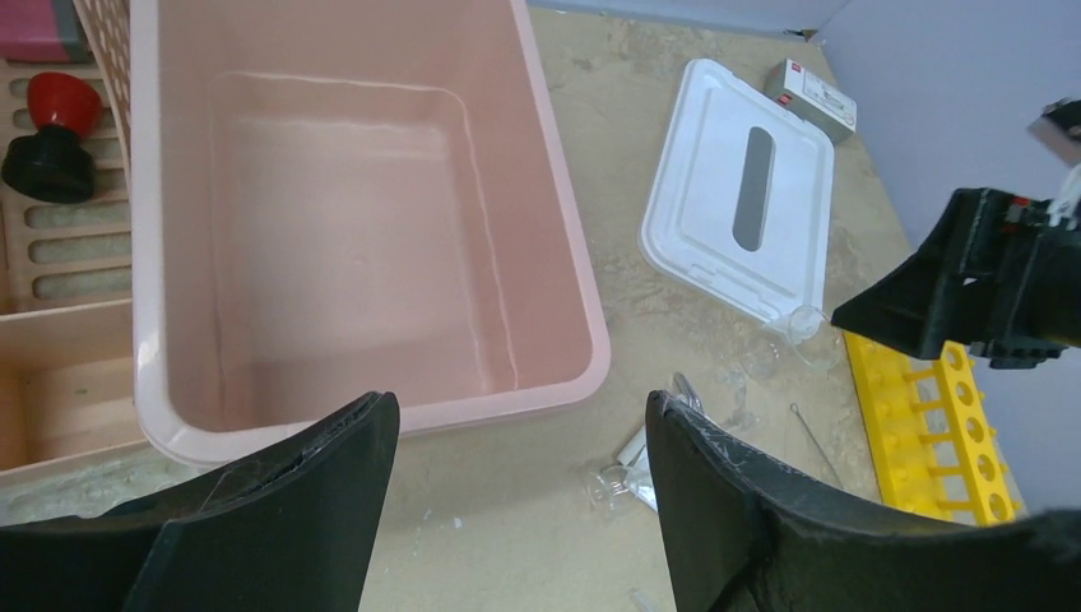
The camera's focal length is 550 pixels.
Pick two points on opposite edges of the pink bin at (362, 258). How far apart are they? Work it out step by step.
Actual span ≈ 21.0 cm
Edges: (133, 233), (579, 224)
Apparent span = √((579 − 133)² + (233 − 224)²) = 446 px
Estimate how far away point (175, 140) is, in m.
0.261
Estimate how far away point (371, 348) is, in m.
0.388
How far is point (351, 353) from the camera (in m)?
0.381
